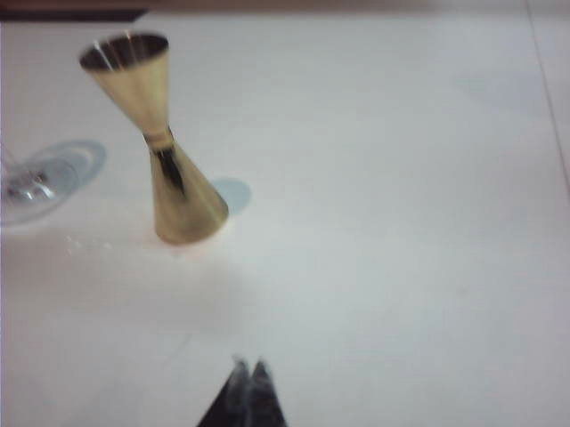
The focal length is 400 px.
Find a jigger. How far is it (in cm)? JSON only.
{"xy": [127, 64], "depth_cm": 19.0}
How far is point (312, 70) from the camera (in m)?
0.434
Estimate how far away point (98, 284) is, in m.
0.254
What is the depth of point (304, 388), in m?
0.196
